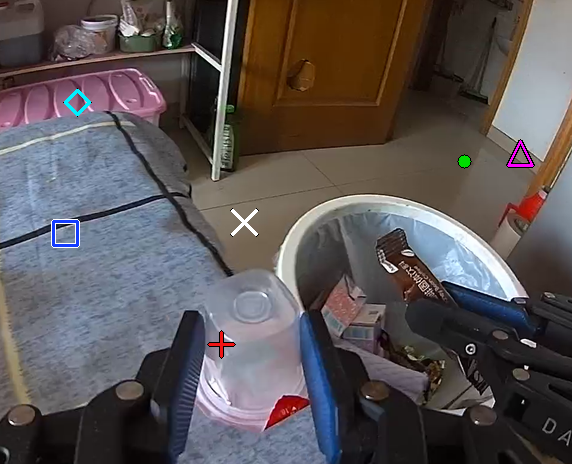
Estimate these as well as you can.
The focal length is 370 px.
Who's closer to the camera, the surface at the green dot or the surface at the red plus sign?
The surface at the red plus sign.
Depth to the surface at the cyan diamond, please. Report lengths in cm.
Roughly 81.6 cm.
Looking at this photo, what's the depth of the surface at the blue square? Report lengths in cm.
Roughly 24.6 cm.
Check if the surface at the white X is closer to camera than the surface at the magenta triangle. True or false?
True.
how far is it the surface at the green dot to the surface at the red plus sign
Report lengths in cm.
Roughly 198.7 cm.
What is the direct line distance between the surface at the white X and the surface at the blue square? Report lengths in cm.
Roughly 83.2 cm.
